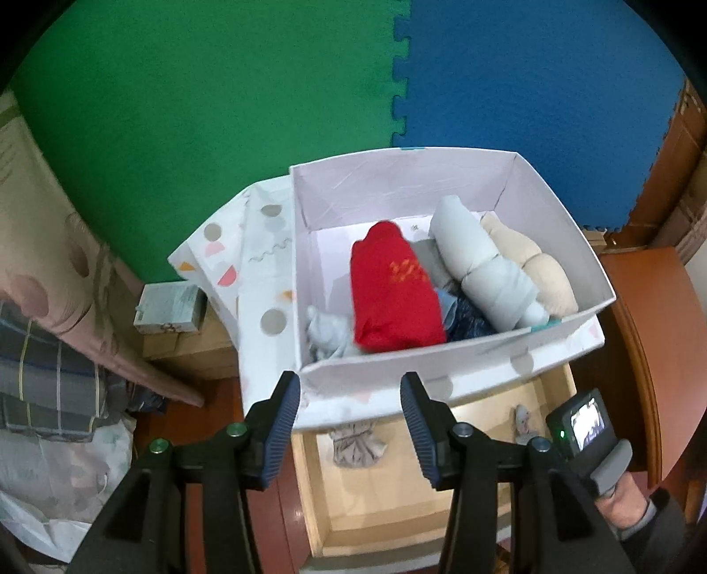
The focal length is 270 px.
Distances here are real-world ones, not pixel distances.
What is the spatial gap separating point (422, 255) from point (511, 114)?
37.6cm

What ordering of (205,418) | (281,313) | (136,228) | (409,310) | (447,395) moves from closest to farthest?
(409,310)
(447,395)
(281,313)
(136,228)
(205,418)

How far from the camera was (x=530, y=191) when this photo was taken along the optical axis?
252mm

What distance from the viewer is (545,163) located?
0.425 m

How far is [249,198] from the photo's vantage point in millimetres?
374

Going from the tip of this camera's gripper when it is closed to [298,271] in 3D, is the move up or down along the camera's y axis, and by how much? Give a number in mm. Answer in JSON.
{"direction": "up", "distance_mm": 59}

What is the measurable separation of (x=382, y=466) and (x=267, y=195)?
1.400 ft

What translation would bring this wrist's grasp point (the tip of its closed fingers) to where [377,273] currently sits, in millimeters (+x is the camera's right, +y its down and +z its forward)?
(22, -58, 74)

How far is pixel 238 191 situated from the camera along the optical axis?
1.415ft

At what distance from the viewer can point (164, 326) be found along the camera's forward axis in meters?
0.506

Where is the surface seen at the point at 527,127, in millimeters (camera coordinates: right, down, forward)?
(345, -340, 355)

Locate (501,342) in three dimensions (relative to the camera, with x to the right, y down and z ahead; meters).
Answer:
(0.107, 0.028, 0.168)

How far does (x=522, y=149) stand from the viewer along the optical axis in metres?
0.403

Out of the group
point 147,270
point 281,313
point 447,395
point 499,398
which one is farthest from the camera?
point 147,270

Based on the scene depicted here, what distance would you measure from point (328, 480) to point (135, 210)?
1.901 feet

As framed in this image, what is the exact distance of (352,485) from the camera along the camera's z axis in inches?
12.30

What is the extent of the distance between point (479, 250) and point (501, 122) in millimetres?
352

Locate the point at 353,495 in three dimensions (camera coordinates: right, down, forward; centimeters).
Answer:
(0.6, 26.4, 30.6)

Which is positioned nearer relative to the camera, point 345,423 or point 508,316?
point 508,316

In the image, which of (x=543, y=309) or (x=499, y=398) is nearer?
(x=543, y=309)

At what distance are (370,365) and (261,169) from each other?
1.303 feet

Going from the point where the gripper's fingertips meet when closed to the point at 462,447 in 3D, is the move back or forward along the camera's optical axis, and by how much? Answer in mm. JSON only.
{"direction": "back", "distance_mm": 67}

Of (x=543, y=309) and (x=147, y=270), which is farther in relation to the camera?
(x=147, y=270)

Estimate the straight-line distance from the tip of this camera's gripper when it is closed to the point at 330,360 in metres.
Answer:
0.027

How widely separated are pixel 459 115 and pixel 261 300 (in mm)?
433

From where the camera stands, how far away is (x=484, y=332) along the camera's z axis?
22.7cm

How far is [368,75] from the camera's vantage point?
0.293 meters
